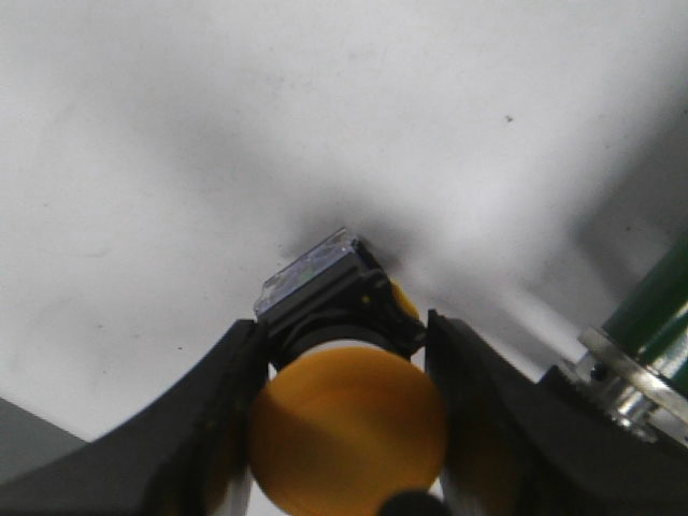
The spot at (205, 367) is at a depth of 0.096 m.
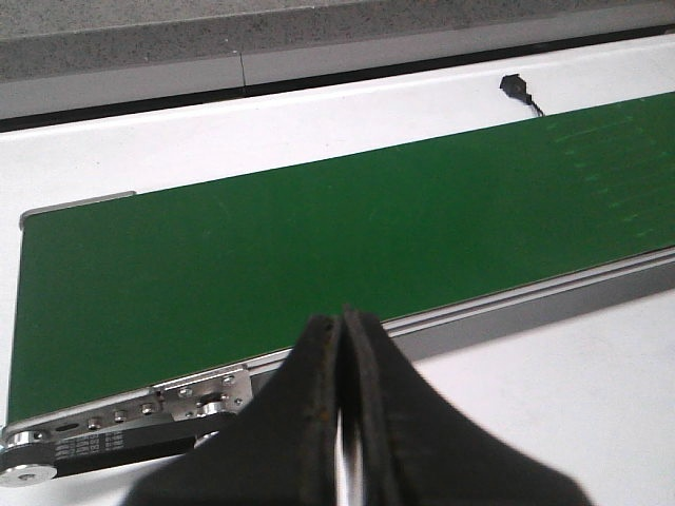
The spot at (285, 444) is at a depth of 0.067 m.
